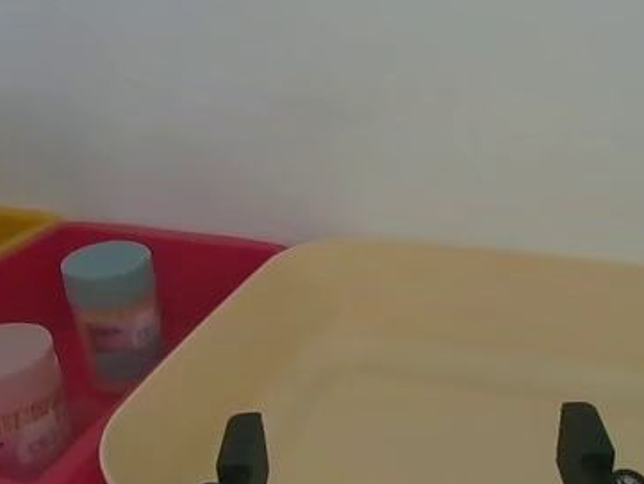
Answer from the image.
What distance is the cream tub at pixel x=561, y=274 from the camera at, in cm?

40.7 centimeters

Does the point at x=232, y=384 appear deeper in the image than the point at x=65, y=141? (Y/N)

N

Please tell me the depth of the point at x=536, y=474 as seen from the camera. Answer in cm.

34.6 centimeters

How far from the point at x=264, y=70 is the cream tub at pixel x=561, y=274, in cm?

21.7 centimeters

need distance the point at x=65, y=141 to the point at x=273, y=209
Answer in cm.

15.7 centimeters

What is the depth value of the point at x=273, y=209, in cm?

46.9 centimeters

Distance of the point at x=250, y=220 relative to the point at x=602, y=329, in cm?

23.6 centimeters

